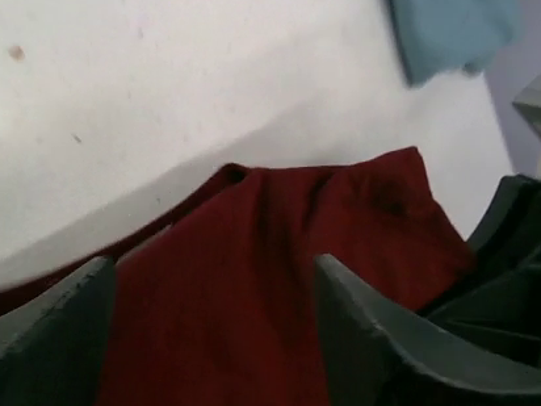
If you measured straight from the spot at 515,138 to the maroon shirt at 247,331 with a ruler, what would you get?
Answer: Roughly 0.53 metres in a straight line.
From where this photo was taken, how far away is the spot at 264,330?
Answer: Its depth is about 0.28 metres.
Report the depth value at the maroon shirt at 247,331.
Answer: Looks like 0.27 metres.
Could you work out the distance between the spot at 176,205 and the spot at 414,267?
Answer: It's about 0.13 metres.
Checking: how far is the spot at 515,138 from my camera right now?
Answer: About 0.66 metres.
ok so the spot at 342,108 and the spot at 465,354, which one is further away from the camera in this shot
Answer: It would be the spot at 342,108.
